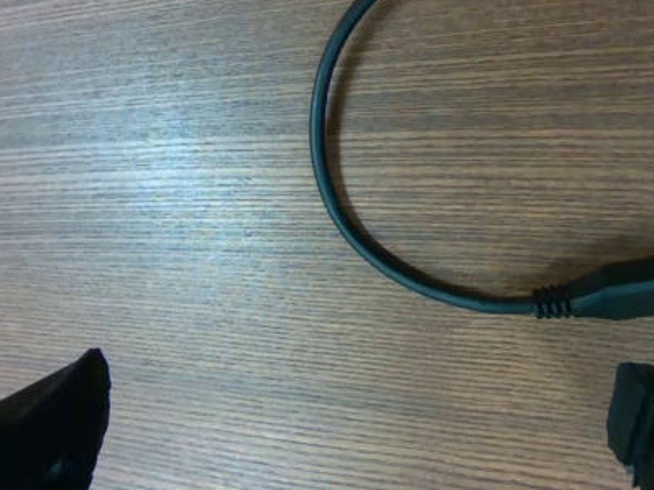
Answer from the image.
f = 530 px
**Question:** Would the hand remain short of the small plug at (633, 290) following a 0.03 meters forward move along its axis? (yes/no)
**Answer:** Yes

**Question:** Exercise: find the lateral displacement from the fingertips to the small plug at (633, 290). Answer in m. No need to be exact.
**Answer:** 0.08 right

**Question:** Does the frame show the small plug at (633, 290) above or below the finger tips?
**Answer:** Above

